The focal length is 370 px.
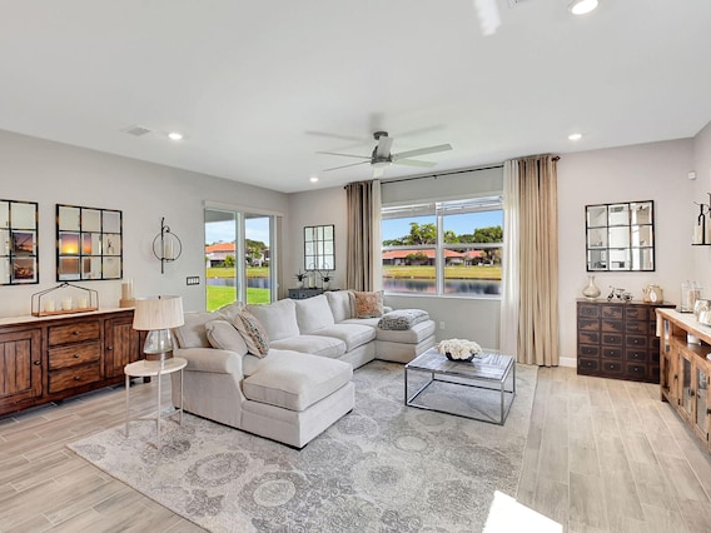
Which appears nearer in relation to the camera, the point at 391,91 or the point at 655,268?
the point at 391,91

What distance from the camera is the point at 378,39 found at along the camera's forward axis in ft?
7.63

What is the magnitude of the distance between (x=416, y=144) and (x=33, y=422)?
4817 mm

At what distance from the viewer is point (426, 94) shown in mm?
3109

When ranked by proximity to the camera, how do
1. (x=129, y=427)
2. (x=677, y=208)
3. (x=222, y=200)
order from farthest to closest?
(x=222, y=200), (x=677, y=208), (x=129, y=427)

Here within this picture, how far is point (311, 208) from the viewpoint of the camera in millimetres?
7326

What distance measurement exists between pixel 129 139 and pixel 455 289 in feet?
16.2

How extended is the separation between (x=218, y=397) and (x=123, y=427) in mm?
881

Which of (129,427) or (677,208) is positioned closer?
(129,427)

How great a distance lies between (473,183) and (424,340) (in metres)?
2.51

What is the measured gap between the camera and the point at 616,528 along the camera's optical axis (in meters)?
2.03

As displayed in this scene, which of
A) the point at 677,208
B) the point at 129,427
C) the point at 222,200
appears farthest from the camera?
the point at 222,200

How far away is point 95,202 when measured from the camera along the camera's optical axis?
14.6ft

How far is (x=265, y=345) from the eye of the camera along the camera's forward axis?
11.8ft

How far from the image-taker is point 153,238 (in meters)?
5.06

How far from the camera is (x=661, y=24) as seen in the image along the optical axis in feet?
7.40

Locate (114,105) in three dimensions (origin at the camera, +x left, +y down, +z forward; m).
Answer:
(2.10, -1.40, 3.19)

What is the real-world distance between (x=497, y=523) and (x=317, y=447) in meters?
1.34

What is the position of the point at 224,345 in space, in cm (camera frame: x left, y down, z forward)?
(118, 71, 331)

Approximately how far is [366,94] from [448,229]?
3.51 meters

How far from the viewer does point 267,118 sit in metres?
3.59

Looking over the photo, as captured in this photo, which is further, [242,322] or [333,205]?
[333,205]

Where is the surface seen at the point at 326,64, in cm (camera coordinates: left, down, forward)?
(21, -142, 261)
